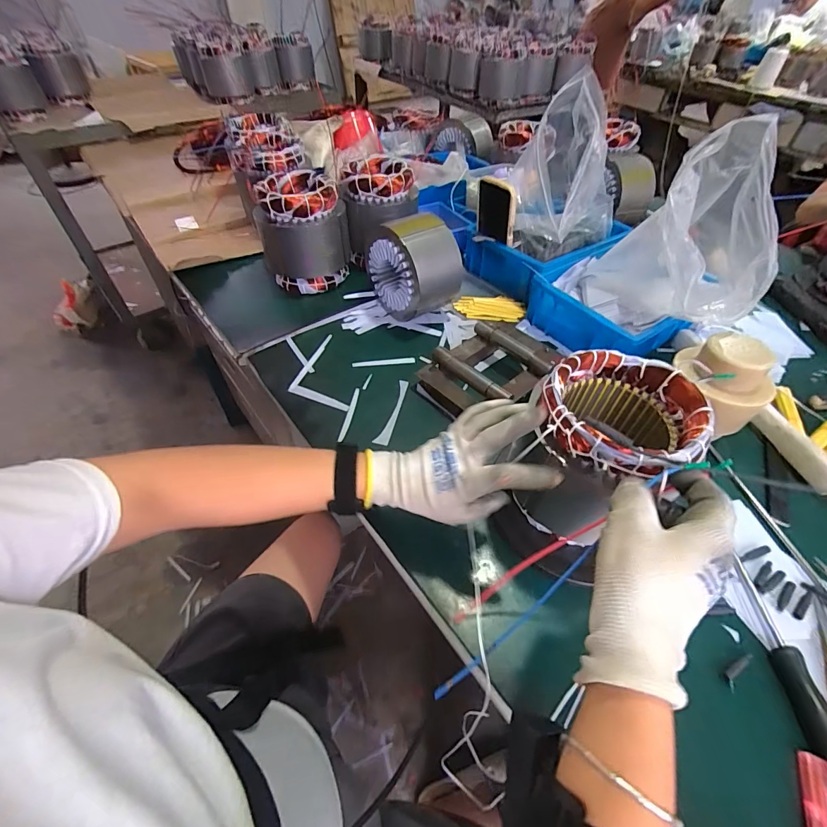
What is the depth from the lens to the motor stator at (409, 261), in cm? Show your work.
Edge pixels: (399, 219), (430, 312)
Actual size parallel to the image plane ≈ 16.2 cm
Apparent size = sqrt((430 - 399)^2 + (312 - 219)^2) = 98 px
Focal length ≈ 400 px
Distance = focal length * actual size / apparent size = 400 * 16.2 / 98 = 66.1 cm
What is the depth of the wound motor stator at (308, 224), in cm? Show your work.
Edge pixels: (302, 168), (302, 294)
Actual size parallel to the image plane ≈ 22.3 cm
Apparent size = 294 - 168 = 126 px
Distance = focal length * actual size / apparent size = 400 * 22.3 / 126 = 70.8 cm
